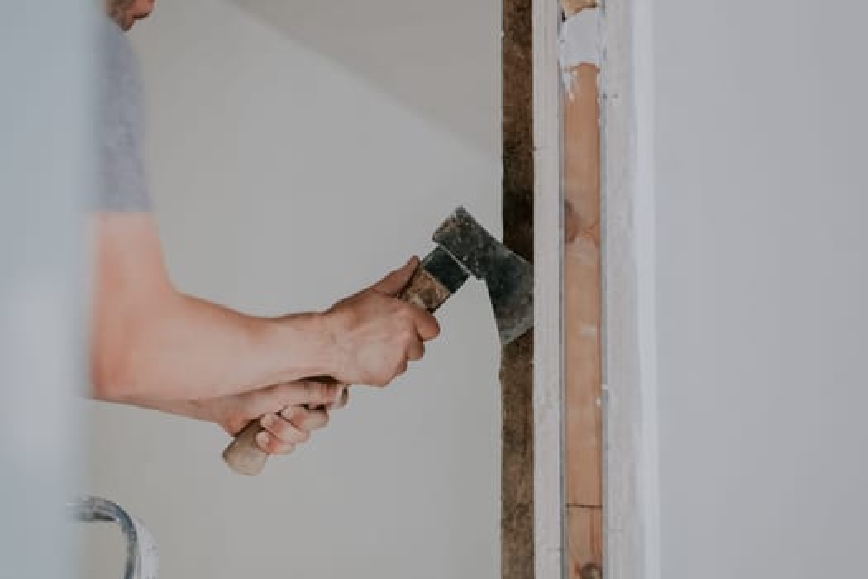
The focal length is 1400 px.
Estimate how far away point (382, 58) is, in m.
1.508
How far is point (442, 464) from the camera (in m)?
1.489
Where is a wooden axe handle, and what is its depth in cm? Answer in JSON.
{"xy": [247, 437], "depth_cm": 141.9}
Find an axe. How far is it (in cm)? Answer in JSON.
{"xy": [432, 293], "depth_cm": 150.2}
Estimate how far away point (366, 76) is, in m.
1.499
